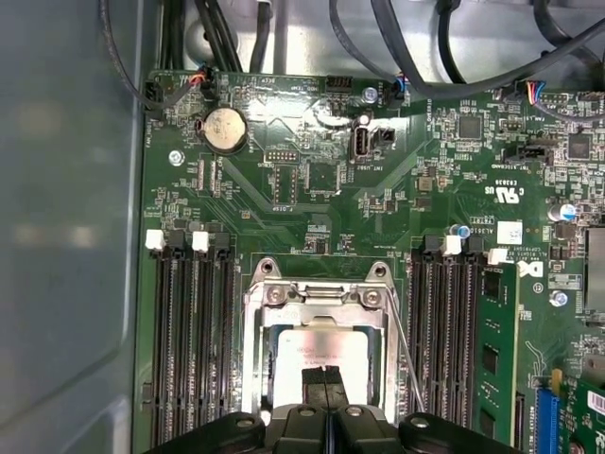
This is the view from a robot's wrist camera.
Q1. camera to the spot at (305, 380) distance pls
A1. 0.144 m.

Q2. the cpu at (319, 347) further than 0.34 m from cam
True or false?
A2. False.

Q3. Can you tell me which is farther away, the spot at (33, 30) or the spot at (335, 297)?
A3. The spot at (335, 297).

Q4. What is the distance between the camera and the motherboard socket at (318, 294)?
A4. 0.179 m.

